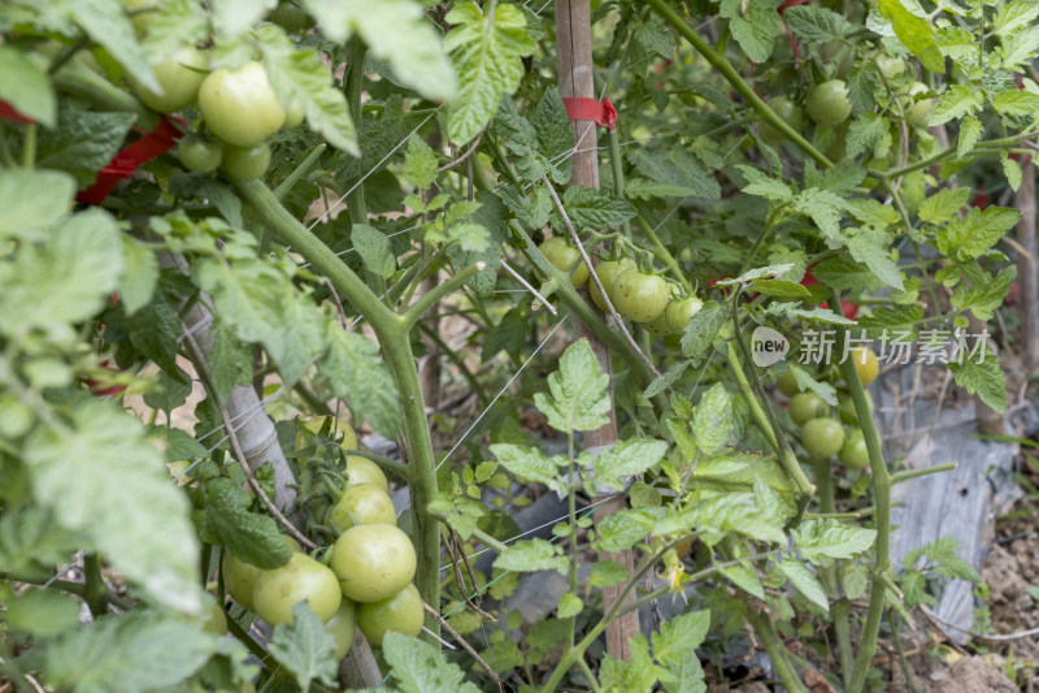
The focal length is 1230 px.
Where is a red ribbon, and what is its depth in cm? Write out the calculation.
Pixel: (131, 160)
Endpoints: (81, 202), (174, 125)
Apparent size = √((174 - 81)² + (202 - 125)²) = 121 px
Physical size ≈ 7.1 cm
Depth = focal length · physical size / apparent size = 1230 · 7.1 / 121 = 72.2 cm
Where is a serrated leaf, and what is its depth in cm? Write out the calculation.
Pixel: (107, 506)
Endpoints: (47, 425), (198, 607)
Apparent size = √((198 - 47)² + (607 - 425)²) = 236 px
Physical size ≈ 11.1 cm
Depth = focal length · physical size / apparent size = 1230 · 11.1 / 236 = 57.9 cm
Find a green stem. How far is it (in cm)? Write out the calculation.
Pixel: (396, 364)
Endpoints: (256, 181), (439, 629)
Apparent size = √((439 - 256)² + (629 - 181)²) = 484 px
Physical size ≈ 33.2 cm
Depth = focal length · physical size / apparent size = 1230 · 33.2 / 484 = 84.4 cm
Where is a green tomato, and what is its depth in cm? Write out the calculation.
Pixel: (296, 590)
Endpoints: (252, 597), (338, 584)
Apparent size = √((338 - 252)² + (597 - 584)²) = 87 px
Physical size ≈ 5.6 cm
Depth = focal length · physical size / apparent size = 1230 · 5.6 / 87 = 79.2 cm
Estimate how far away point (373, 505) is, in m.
0.871
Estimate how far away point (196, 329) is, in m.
0.849
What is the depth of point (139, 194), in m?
0.767
